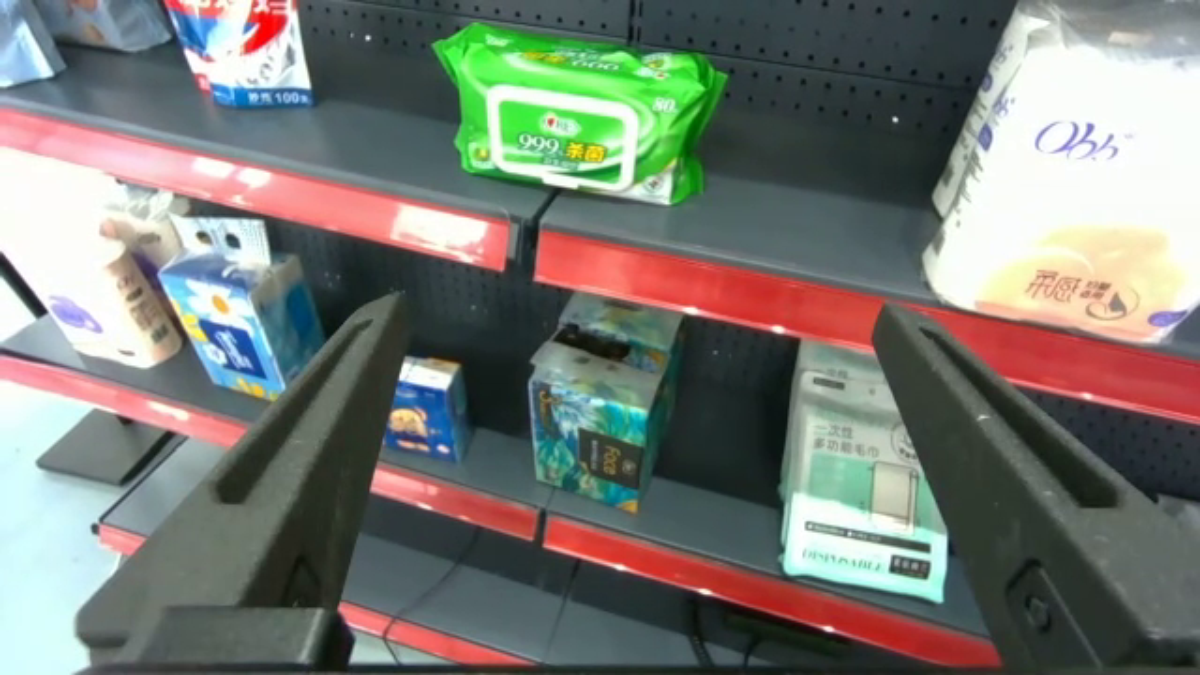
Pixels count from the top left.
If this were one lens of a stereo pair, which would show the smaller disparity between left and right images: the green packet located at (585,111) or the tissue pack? The tissue pack.
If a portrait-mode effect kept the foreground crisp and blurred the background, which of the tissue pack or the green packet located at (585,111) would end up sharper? The green packet.
